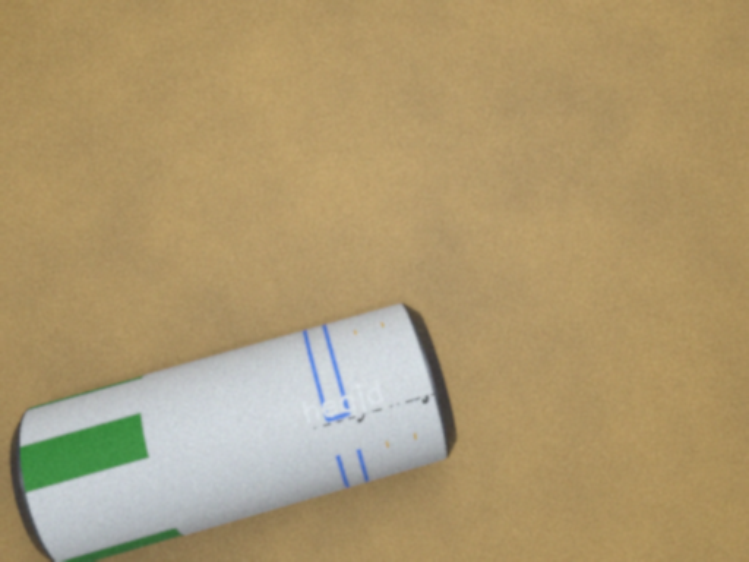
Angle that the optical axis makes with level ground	83 deg
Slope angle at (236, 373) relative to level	43 deg
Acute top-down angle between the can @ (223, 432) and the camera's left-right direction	16 deg
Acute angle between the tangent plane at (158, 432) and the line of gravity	75 deg
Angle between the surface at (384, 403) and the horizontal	7 deg
